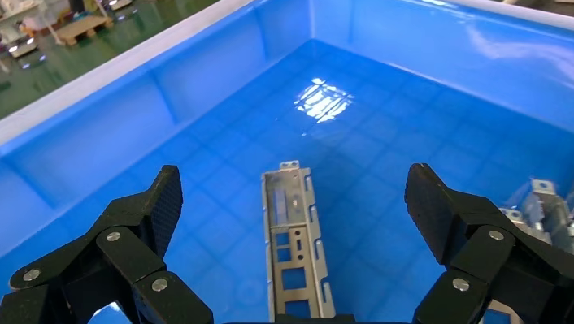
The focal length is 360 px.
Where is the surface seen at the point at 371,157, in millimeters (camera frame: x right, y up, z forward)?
(66, 4, 278)

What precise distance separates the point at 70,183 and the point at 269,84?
197 mm

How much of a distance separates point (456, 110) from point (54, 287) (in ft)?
1.01

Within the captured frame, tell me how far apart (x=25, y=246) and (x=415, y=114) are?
1.061 feet

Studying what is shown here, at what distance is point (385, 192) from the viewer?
0.838ft

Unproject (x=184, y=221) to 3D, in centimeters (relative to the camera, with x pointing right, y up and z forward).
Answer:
(-7.4, -4.3, 25.3)

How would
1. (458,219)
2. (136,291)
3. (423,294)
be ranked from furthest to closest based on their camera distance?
(423,294), (458,219), (136,291)

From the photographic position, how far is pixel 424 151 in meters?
0.28

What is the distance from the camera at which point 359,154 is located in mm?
281

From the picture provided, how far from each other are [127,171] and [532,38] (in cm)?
33.5

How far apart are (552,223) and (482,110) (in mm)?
136

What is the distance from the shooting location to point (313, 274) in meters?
0.20

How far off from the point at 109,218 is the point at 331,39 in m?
0.33

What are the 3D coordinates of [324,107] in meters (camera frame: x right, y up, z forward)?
(0.034, 0.049, 0.322)

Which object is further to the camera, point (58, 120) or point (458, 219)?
point (58, 120)

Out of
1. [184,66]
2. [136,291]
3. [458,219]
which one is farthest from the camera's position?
[184,66]

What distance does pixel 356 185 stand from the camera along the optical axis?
0.858ft

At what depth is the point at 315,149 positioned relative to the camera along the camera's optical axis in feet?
0.95

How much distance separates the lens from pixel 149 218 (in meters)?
0.12

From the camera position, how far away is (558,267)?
96mm

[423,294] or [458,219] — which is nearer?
[458,219]

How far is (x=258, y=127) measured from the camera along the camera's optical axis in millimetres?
312

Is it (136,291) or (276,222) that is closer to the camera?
(136,291)
